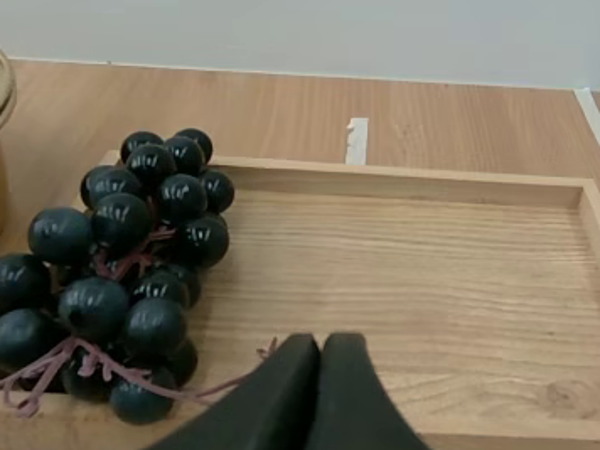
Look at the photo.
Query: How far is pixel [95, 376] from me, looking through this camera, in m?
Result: 0.226 meters
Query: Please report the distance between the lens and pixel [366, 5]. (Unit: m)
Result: 0.444 meters
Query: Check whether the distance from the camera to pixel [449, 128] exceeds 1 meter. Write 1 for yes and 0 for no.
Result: 0
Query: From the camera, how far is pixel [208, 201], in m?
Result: 0.295 meters
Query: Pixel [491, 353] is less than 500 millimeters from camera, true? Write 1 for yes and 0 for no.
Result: 1
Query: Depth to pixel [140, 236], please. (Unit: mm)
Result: 258 millimeters
